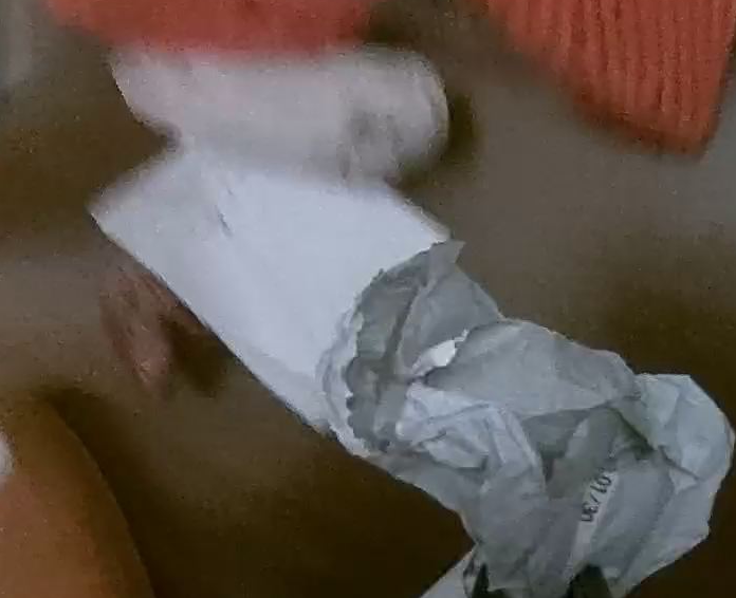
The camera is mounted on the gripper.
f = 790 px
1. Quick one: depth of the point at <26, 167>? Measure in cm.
About 41.0 centimetres
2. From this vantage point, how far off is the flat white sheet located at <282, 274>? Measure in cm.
About 32.7 centimetres
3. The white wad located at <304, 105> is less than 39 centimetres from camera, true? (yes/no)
Yes
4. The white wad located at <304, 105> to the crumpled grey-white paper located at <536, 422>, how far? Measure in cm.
About 22.1 centimetres
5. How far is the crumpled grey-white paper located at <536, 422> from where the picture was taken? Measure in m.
About 0.118 metres
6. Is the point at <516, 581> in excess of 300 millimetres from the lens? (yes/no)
No
